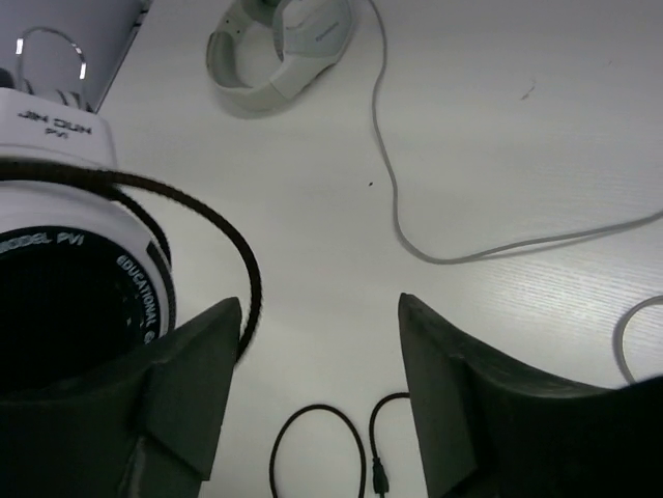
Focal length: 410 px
depth to the white earcup at (318, 27) (inches) = 18.4
range to the spot at pixel (486, 408) (inches) = 2.6
depth reading for the spot at pixel (616, 136) (inches) = 15.0
the white earcup at (318, 27) ↔ the spot at pixel (407, 268) distance (inches) = 11.6
the spot at pixel (457, 88) range from camera (inches) = 18.0
the spot at pixel (11, 216) observed depth (inches) = 4.6
lens-to-spot at pixel (513, 311) distance (inches) = 14.3
